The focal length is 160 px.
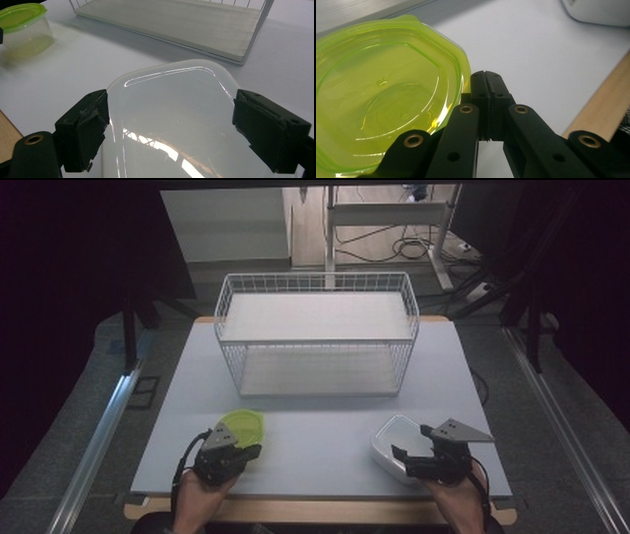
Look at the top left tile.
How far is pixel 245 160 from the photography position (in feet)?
0.515

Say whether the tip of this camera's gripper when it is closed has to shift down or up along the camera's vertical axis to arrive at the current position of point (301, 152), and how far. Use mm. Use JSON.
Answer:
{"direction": "down", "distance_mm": 18}

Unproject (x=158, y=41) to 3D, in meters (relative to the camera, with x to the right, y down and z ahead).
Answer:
(0.004, -0.087, 0.295)

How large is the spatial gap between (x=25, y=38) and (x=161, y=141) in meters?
0.313

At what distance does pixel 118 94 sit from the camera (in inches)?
8.68

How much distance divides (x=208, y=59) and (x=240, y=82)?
6.0 cm

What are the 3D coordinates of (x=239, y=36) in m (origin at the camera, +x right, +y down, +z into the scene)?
(0.134, -0.085, 0.259)

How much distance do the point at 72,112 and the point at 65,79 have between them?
0.215 meters

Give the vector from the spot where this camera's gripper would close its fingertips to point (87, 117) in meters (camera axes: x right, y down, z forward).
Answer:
(-0.040, 0.006, -0.042)

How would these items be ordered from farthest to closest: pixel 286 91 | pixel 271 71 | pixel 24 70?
pixel 24 70, pixel 271 71, pixel 286 91

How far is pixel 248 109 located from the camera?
8.1 cm

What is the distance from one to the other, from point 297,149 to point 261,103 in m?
0.022

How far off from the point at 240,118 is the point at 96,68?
0.232m

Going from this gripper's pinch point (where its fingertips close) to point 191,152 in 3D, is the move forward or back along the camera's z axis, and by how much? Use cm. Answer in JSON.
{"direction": "forward", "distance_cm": 5.4}

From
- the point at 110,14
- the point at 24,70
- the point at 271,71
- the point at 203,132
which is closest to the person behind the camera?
the point at 203,132

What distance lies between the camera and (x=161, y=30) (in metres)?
0.290

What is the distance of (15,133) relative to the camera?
20.1 cm

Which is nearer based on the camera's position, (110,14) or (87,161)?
(87,161)

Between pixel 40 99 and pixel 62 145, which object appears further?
pixel 40 99

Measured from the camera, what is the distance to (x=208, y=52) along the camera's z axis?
252mm

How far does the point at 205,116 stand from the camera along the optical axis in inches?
7.51

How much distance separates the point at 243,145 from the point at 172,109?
3.33 inches

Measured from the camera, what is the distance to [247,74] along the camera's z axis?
0.226 m

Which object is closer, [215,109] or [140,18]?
[215,109]

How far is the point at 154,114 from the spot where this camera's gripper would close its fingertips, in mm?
91

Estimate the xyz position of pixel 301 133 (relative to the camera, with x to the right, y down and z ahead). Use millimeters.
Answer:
(55, 17, 60)

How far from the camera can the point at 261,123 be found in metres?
0.073
